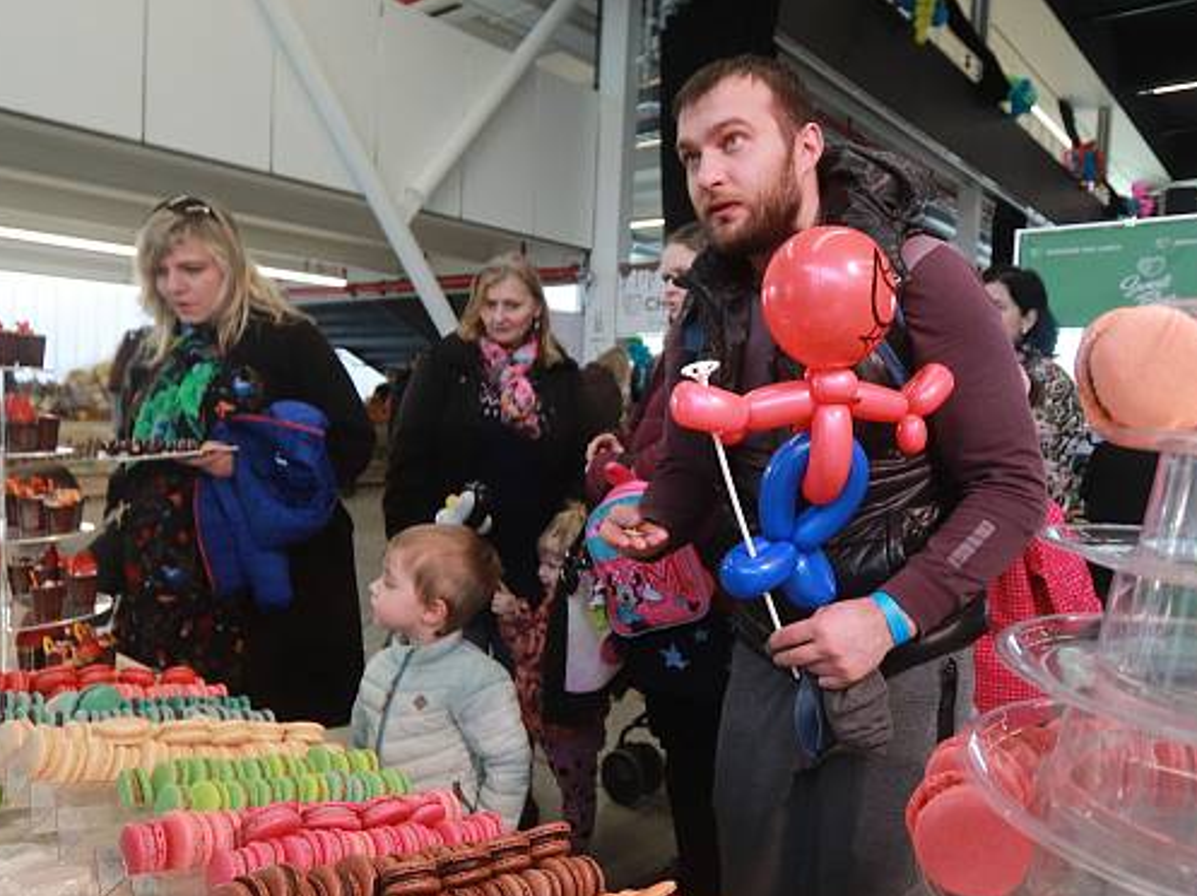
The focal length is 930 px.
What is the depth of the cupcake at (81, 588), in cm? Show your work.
Endpoints: (81, 550), (82, 616)
Real span ≈ 12.1 cm
Span in pixels = √((82 - 81)² + (616 - 550)²) = 66 px
Depth = focal length × real span / span in pixels = 930 × 12.1 / 66 = 170.5 cm
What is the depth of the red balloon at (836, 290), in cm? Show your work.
Endpoints: (826, 225), (826, 371)
Real span ≈ 13.7 cm
Span in pixels = 371 - 225 = 146 px
Depth = focal length × real span / span in pixels = 930 × 13.7 / 146 = 87.3 cm
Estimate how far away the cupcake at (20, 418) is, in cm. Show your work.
Endpoints: (20, 390), (20, 453)
Real span ≈ 10.7 cm
Span in pixels = 453 - 390 = 63 px
Depth = focal length × real span / span in pixels = 930 × 10.7 / 63 = 158.0 cm
